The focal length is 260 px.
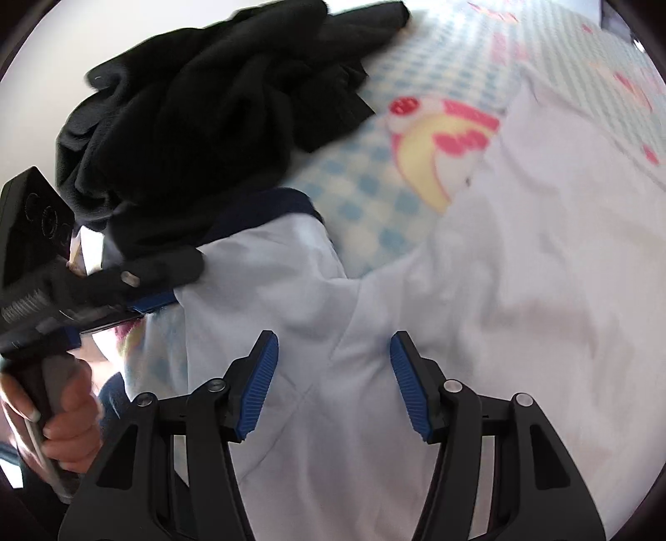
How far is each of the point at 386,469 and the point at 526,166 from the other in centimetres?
23.1

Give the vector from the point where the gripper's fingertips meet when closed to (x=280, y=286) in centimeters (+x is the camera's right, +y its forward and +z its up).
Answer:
(-2.9, 0.8, 2.9)

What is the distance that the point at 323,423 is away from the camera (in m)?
0.11

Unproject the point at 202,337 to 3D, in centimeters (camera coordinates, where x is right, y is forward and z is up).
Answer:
(-7.3, 12.8, -3.7)

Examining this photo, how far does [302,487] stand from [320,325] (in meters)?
0.09

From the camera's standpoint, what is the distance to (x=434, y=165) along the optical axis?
172 mm

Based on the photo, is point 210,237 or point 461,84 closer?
point 210,237

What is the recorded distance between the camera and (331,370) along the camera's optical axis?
12.2 cm

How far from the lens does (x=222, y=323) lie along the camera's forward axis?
13.1cm

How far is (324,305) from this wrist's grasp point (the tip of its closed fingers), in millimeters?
20

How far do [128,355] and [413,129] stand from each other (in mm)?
302

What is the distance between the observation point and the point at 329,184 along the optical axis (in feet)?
0.61

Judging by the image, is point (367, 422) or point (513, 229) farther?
point (513, 229)

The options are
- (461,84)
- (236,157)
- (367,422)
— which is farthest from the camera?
(461,84)

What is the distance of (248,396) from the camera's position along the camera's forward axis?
0.07m

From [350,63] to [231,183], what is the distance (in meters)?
0.19

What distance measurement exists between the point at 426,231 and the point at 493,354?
84 millimetres

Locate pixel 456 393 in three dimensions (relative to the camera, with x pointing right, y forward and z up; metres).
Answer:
(0.040, 0.069, -0.039)

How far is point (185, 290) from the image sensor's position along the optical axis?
13.4 centimetres

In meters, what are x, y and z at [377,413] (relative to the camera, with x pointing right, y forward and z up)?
(0.022, 0.111, -0.069)

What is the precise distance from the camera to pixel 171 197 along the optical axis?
0.16 metres

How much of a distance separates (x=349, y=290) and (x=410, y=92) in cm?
24.5

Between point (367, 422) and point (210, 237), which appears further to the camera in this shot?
point (210, 237)

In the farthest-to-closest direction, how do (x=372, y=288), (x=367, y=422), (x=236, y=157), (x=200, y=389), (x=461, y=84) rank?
1. (x=461, y=84)
2. (x=236, y=157)
3. (x=372, y=288)
4. (x=367, y=422)
5. (x=200, y=389)

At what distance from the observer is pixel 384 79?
0.819 ft

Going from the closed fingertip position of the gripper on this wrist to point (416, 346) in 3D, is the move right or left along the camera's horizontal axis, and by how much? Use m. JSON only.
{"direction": "right", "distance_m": 0.041}

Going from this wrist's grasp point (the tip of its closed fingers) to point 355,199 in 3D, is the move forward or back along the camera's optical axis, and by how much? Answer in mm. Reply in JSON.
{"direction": "forward", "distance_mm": 47}
